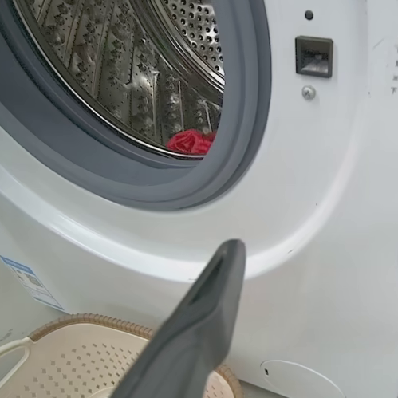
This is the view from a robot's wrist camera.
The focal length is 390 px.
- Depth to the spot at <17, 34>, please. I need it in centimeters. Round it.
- Approx. 49 cm
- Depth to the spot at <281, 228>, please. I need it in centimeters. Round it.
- Approx. 33 cm
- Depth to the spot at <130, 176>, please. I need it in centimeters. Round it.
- Approx. 45 cm
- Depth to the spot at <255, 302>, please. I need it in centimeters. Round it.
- Approx. 39 cm
